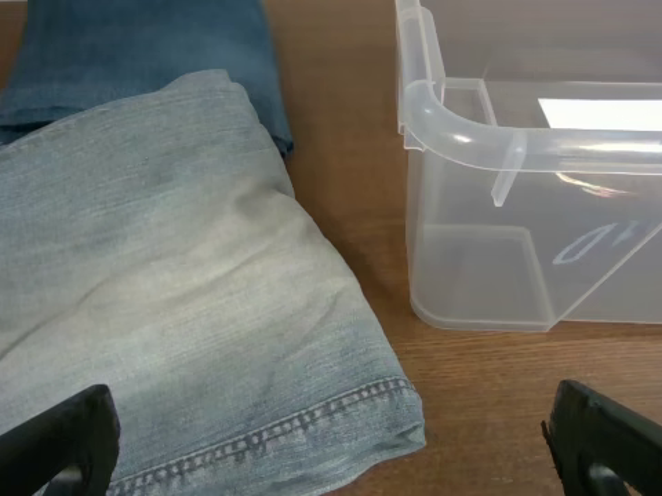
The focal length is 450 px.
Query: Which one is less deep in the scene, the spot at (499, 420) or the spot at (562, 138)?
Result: the spot at (562, 138)
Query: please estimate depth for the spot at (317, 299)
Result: 21.2 cm
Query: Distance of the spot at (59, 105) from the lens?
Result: 28.9 cm
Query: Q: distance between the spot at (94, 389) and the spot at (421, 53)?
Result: 16.3 cm
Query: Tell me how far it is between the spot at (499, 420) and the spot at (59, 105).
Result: 31.8 cm
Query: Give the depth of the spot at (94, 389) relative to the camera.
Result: 9.0 cm
